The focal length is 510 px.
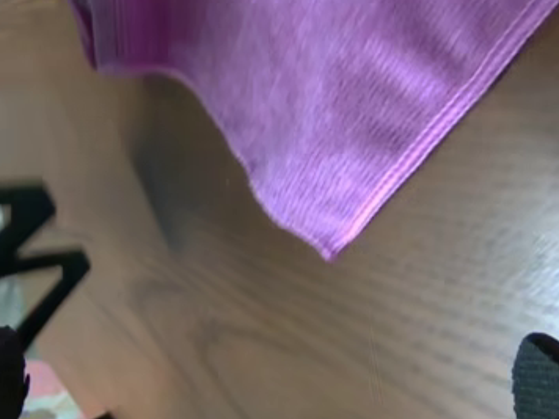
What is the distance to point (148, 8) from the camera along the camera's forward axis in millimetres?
218

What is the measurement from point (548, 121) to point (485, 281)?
0.046 m

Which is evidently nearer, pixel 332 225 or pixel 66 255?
pixel 332 225

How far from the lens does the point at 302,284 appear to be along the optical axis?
0.674ft

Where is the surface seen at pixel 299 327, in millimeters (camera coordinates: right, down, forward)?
(8, 48, 214)

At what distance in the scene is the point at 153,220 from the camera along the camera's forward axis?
0.997ft

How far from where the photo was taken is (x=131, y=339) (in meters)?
0.397

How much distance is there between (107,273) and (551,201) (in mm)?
346

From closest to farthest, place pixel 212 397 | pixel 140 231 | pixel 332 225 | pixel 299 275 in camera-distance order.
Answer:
pixel 332 225
pixel 299 275
pixel 212 397
pixel 140 231

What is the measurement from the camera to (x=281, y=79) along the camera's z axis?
0.592ft

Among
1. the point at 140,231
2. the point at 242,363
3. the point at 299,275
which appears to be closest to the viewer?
the point at 299,275

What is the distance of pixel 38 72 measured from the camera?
0.419 m

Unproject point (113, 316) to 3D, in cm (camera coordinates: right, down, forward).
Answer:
(-13.5, 8.7, 41.6)

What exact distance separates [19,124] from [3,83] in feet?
0.188

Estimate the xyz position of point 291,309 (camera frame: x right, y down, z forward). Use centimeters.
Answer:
(0.5, 4.2, 21.6)

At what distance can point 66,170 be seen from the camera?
0.421m

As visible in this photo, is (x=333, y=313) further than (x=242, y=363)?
No

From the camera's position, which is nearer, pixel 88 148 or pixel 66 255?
pixel 66 255

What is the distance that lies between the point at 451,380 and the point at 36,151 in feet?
1.459

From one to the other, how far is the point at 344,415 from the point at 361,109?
12.2 cm

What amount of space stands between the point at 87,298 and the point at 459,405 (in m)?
0.389

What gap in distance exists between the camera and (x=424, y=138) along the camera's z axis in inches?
5.57

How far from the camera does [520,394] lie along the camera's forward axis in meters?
0.092
